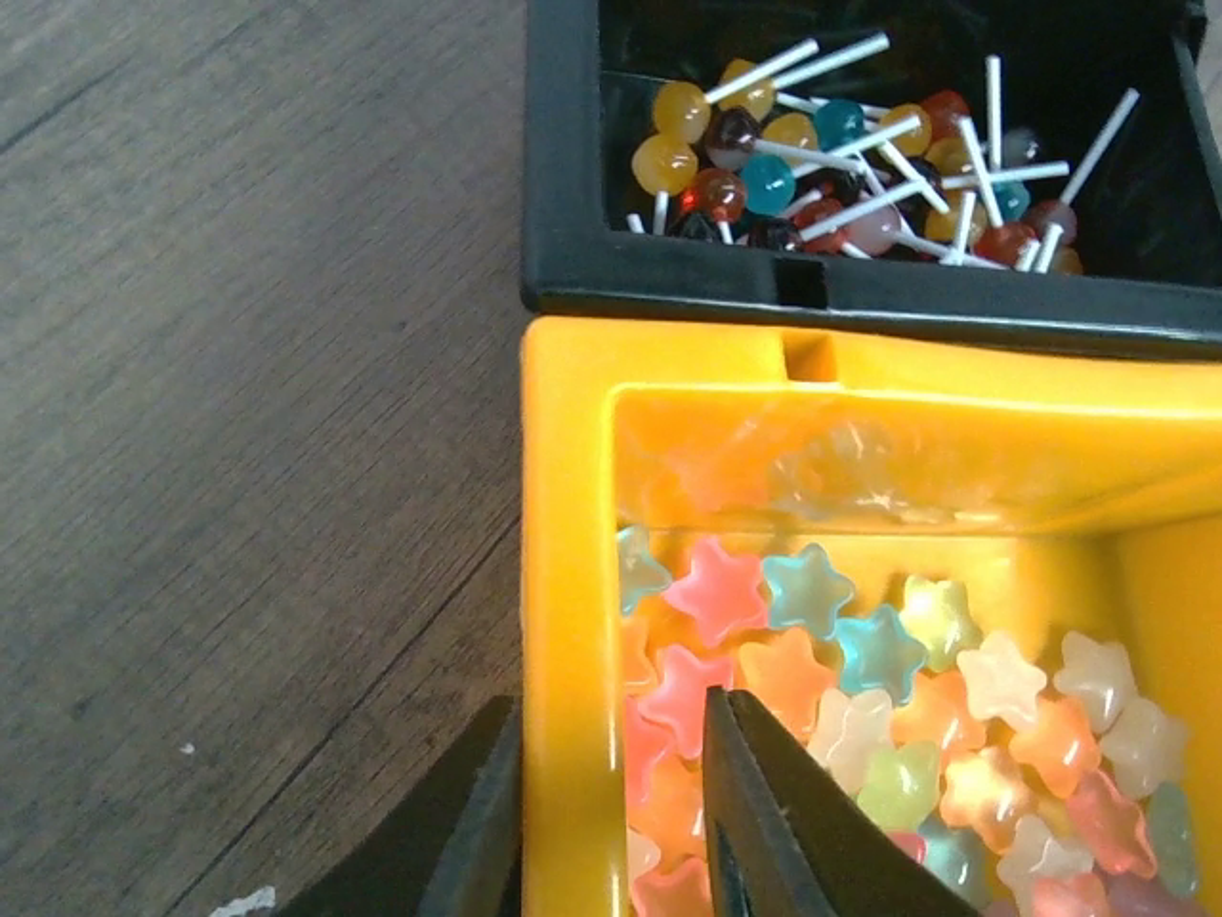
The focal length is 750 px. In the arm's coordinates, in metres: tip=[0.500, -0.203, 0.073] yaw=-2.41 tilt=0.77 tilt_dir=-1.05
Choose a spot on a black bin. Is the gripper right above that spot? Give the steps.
Black bin: at (1148, 300)
Spot straight below the gripper: (623, 737)
Offset right in the image ≈ 0.072 m
Offset up in the image ≈ 0.058 m
Image right, in the arm's axes = (cos(yaw), sin(yaw)) = (cos(-2.41), sin(-2.41)) = (-0.744, -0.668)
Image up, in the arm's axes = (-sin(yaw), cos(yaw)) = (0.668, -0.744)
Move = offset right · image right + offset up · image up = 0.072 · (-0.744, -0.668) + 0.058 · (0.668, -0.744) = (-0.015, -0.091) m
Target = tip + move = (0.500, -0.203) + (-0.015, -0.091) = (0.485, -0.294) m
Distance to move = √((-0.015)² + (-0.091)²) = 0.092 m
Lined up (within 0.02 m)? 0.092 ≥ 0.02, so no
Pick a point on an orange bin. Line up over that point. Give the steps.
Orange bin: at (1051, 482)
Spot straight below the gripper: (623, 737)
Offset right in the image ≈ 0.079 m
Offset up in the image ≈ 0.041 m
Image right, in the arm's axes = (cos(yaw), sin(yaw)) = (cos(-2.41), sin(-2.41)) = (-0.744, -0.668)
Image up, in the arm's axes = (-sin(yaw), cos(yaw)) = (0.668, -0.744)
Move = offset right · image right + offset up · image up = 0.079 · (-0.744, -0.668) + 0.041 · (0.668, -0.744) = (-0.031, -0.083) m
Target = tip + move = (0.500, -0.203) + (-0.031, -0.083) = (0.469, -0.286) m
Distance to move = √((-0.031)² + (-0.083)²) = 0.089 m
Lined up already (within 0.02 m)? 0.089 ≥ 0.02, so no
